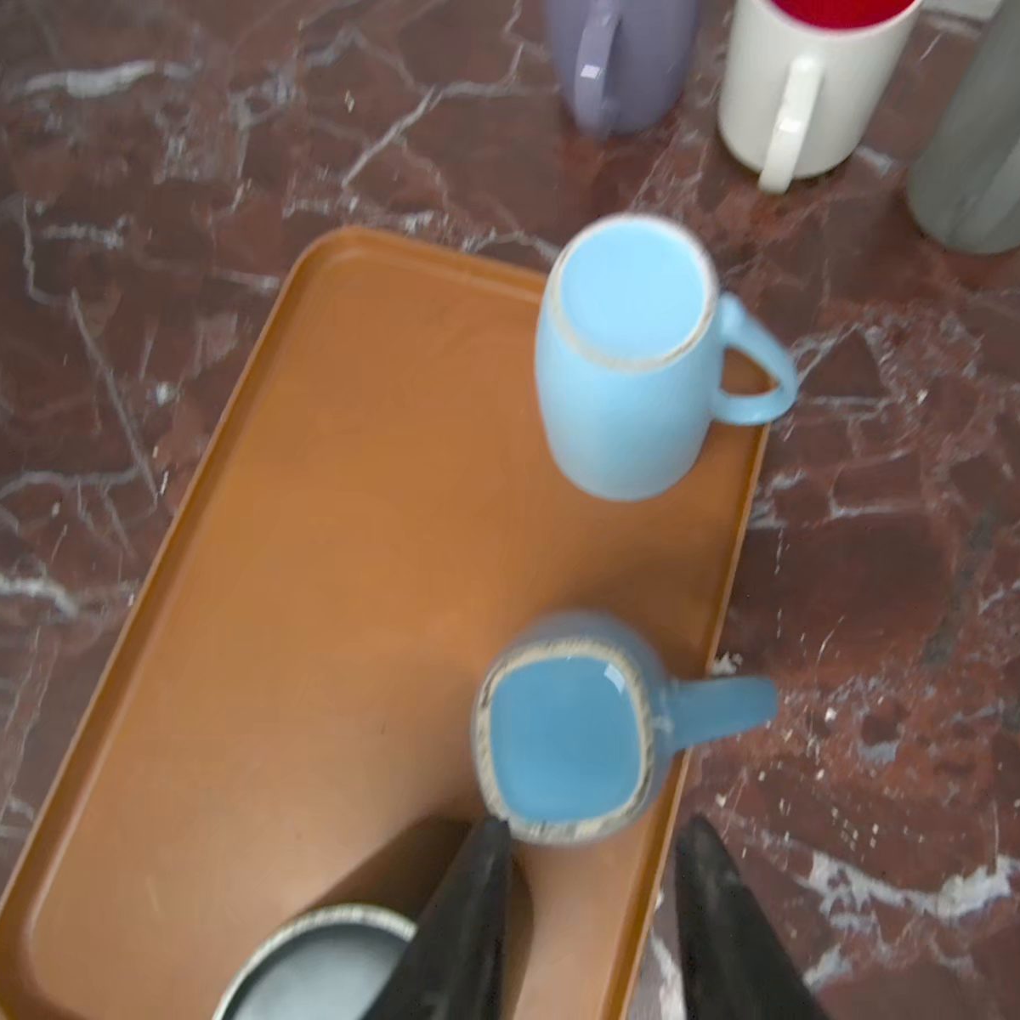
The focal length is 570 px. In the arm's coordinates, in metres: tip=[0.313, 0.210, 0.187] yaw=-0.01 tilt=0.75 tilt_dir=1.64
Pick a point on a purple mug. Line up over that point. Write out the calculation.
Purple mug: pixel (620, 44)
Where the gripper would land: (598, 778)
Offset right in the picture ≈ 0.013 m
Offset up in the picture ≈ 0.309 m
Picture right, in the arm's axes = (cos(yaw), sin(yaw)) = (cos(-0.01), sin(-0.01)) = (1.000, -0.010)
Picture up, in the arm's axes = (-sin(yaw), cos(yaw)) = (0.010, 1.000)
Move = offset right · picture right + offset up · picture up = 0.013 · (1.000, -0.010) + 0.309 · (0.010, 1.000) = (0.016, 0.309) m
New position = tip + move = (0.313, 0.210) + (0.016, 0.309) = (0.329, 0.519) m
Distance to move = √(0.016² + 0.309²) = 0.309 m
Already lined up (within 0.02 m)? 0.309 ≥ 0.02, so no
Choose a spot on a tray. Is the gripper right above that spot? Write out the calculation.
Tray: pixel (382, 525)
Where the gripper would land: (598, 778)
Offset right in the picture ≈ -0.113 m
Offset up in the picture ≈ 0.098 m
Picture right, in the arm's axes = (cos(yaw), sin(yaw)) = (cos(-0.01), sin(-0.01)) = (1.000, -0.010)
Picture up, in the arm's axes = (-sin(yaw), cos(yaw)) = (0.010, 1.000)
Move = offset right · picture right + offset up · picture up = -0.113 · (1.000, -0.010) + 0.098 · (0.010, 1.000) = (-0.112, 0.099) m
New position = tip + move = (0.313, 0.210) + (-0.112, 0.099) = (0.201, 0.309) m
Distance to move = √((-0.112)² + 0.099²) = 0.149 m
Lined up (within 0.02 m)? 0.149 ≥ 0.02, so no
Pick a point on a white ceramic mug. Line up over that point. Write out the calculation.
White ceramic mug: pixel (807, 76)
Where the gripper would land: (598, 778)
Offset right in the picture ≈ 0.097 m
Offset up in the picture ≈ 0.272 m
Picture right, in the arm's axes = (cos(yaw), sin(yaw)) = (cos(-0.01), sin(-0.01)) = (1.000, -0.010)
Picture up, in the arm's axes = (-sin(yaw), cos(yaw)) = (0.010, 1.000)
Move = offset right · picture right + offset up · picture up = 0.097 · (1.000, -0.010) + 0.272 · (0.010, 1.000) = (0.100, 0.271) m
New position = tip + move = (0.313, 0.210) + (0.100, 0.271) = (0.413, 0.481) m
Distance to move = √(0.100² + 0.271²) = 0.289 m
Already lined up (within 0.02 m)? 0.289 ≥ 0.02, so no
